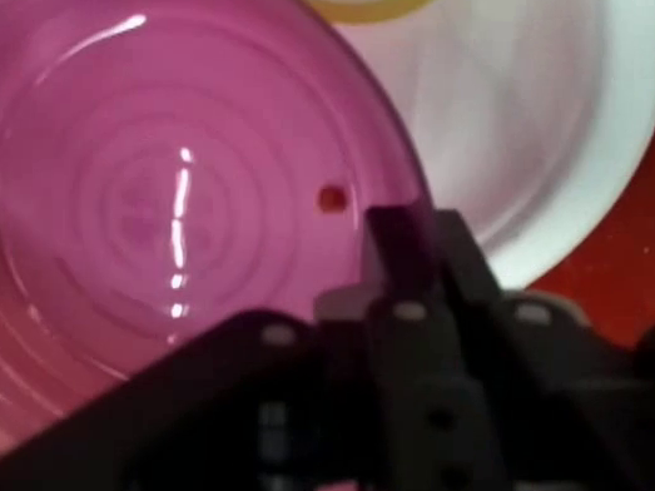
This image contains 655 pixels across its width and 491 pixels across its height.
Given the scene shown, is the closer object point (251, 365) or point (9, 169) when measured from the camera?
point (251, 365)

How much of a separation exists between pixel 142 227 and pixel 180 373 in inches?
3.50

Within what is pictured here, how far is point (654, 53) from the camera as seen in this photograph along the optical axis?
164mm

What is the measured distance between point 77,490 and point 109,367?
11.1 cm

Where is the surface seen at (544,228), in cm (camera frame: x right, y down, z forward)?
(4.4, -0.4, 19.1)

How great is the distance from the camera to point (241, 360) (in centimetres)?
11.4

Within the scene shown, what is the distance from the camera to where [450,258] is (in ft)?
0.496

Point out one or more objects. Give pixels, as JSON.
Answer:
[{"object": "pink bowl", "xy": [129, 180]}]

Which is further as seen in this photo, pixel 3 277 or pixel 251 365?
pixel 3 277

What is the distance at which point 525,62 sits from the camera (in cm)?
17.4

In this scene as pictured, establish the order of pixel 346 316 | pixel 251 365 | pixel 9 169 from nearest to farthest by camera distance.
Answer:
pixel 251 365 < pixel 346 316 < pixel 9 169

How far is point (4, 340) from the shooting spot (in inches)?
7.60

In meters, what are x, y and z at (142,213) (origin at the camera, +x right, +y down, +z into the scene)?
(-0.040, -0.007, 0.194)

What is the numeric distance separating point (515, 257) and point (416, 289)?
0.211 feet

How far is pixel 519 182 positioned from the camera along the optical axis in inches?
7.37

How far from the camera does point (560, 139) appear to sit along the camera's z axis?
0.180 meters

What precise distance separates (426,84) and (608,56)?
1.36 inches

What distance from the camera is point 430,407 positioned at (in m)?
0.101
